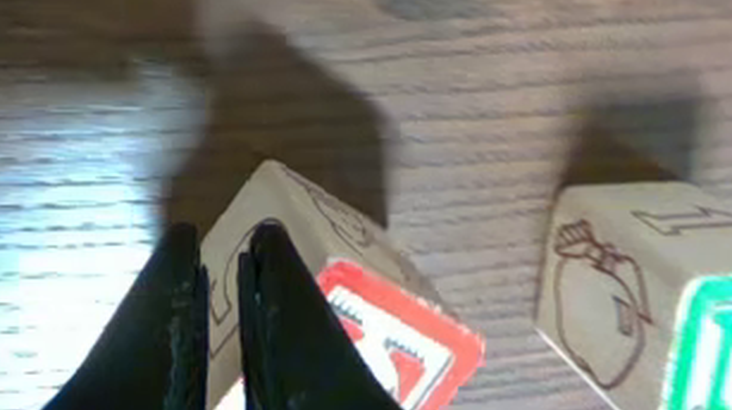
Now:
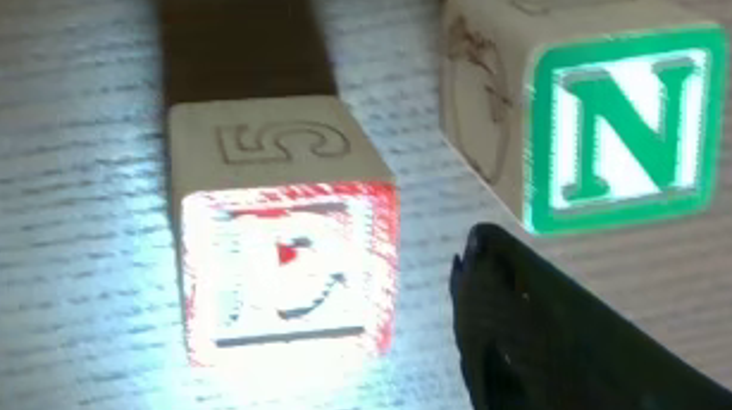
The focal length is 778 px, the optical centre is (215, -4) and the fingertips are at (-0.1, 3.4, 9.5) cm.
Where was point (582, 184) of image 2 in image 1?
[709, 406]
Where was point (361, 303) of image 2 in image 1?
out of view
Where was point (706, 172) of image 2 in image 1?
out of view
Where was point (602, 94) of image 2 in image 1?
out of view
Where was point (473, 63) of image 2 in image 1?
[598, 269]
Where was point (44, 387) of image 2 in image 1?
out of view
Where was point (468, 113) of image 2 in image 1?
[582, 314]
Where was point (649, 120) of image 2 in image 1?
out of view
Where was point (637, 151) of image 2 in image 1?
out of view
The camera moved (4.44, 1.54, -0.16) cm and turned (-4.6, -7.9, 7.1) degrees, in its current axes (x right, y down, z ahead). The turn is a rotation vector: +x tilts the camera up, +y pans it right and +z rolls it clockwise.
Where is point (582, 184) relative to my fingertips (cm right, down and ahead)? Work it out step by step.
In image 1: (709, 406)
Lens distortion: small
Corrected for the turn = (709, 406) rotated by (4.6, 7.9, -7.1) degrees = (901, 294)
Parallax in x = 901 - 582 = 319 px
Pixels from centre = 901 - 215 = 686 px
Depth = (focal length * move right - pixels from centre * move ahead) / parallax = (778 * 4.44 - 686 * (-0.16)) / 319 = (3454.32 - (-109.76)) / 319 = 3564.08 / 319 = 11.2 cm
Right of the camera = (x - centre x) * depth / focal length = (582 - 215) * 11.2 / 778 = 5.3 cm
Down from the camera = (y - centre y) * depth / focal length = (184 - (-4)) * 11.2 / 778 = 2.7 cm
Offset = (right, down, depth) - fingertips = (5.3, 2.7, 11.2) - (-0.1, 3.4, 9.5) = (5.4, -0.7, 1.7) cm
Is that point where the fingertips would close? no
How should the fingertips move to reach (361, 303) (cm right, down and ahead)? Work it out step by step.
In image 1: out of view, so can't triangulate
Estimated depth ≈ 10.5 cm
Right of the camera = (x - centre x) * depth / focal length = (361 - 215) * 10.5 / 778 = 2.0 cm
Down from the camera = (y - centre y) * depth / focal length = (303 - (-4)) * 10.5 / 778 = 4.1 cm
Offset = (right, down, depth) - fingertips = (2.0, 4.1, 10.5) - (-0.1, 3.4, 9.5) = (2.1, 0.7, 1.0) cm
Is that point where the fingertips would close? maybe
